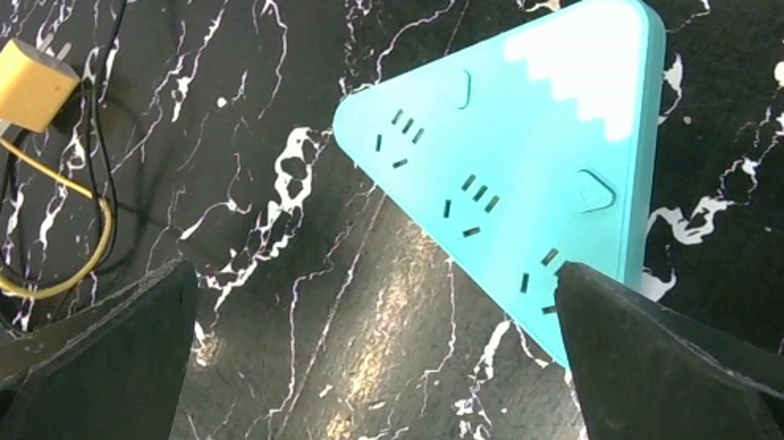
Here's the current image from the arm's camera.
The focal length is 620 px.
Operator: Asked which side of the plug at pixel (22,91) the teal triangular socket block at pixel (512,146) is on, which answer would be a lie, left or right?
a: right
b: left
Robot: b
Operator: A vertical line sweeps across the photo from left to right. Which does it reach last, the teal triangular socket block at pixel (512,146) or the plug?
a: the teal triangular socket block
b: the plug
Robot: a
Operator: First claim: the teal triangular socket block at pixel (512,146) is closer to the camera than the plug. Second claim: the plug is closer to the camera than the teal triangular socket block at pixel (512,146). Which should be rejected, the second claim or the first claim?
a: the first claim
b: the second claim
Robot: b
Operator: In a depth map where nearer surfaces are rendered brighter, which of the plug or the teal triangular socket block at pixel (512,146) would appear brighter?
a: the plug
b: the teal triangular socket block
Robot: b
